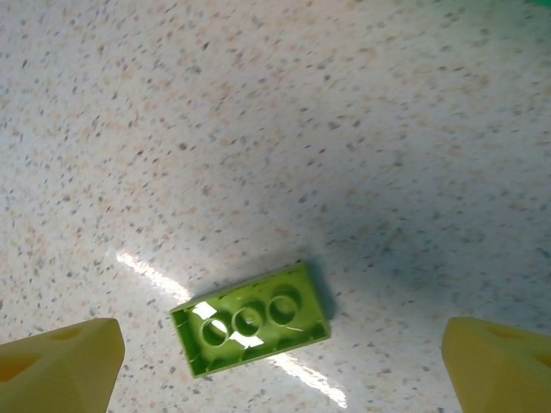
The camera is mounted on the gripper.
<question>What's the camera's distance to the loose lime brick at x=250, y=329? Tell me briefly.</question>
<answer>About 14 cm from the camera.</answer>
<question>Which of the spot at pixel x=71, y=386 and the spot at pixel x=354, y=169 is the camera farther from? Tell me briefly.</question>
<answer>The spot at pixel x=354, y=169, it's more distant.</answer>
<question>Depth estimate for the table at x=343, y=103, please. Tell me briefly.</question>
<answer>Estimated at 15 cm.</answer>
